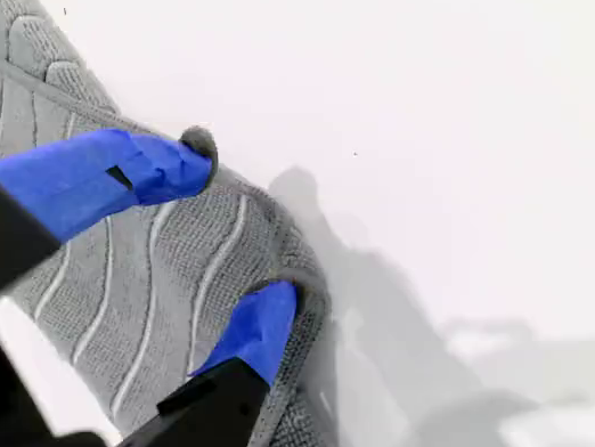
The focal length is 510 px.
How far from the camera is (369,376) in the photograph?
0.16 metres

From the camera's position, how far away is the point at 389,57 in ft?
0.48

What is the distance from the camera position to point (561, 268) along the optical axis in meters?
0.13

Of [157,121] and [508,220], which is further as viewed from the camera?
[157,121]

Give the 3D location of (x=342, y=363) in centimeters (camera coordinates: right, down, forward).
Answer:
(1.5, 4.6, 16.8)

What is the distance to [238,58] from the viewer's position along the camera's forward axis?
6.93 inches

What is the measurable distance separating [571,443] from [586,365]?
0.02 meters

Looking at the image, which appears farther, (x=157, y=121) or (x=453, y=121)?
(x=157, y=121)

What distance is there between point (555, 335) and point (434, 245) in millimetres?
39

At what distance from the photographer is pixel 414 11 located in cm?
14.2

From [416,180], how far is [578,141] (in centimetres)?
4.2

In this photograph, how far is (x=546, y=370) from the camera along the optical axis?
0.435 feet

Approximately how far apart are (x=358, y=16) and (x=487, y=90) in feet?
0.15

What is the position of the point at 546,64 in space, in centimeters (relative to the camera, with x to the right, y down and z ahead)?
(6.1, -3.9, 12.4)

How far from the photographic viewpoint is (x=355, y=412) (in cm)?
16.8

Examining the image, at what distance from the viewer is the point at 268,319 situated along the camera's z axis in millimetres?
120

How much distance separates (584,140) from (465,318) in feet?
0.18

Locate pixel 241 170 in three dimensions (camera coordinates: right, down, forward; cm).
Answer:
(-2.0, -1.8, 18.1)

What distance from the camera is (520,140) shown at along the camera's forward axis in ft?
0.42

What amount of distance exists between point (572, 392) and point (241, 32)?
14.7 cm
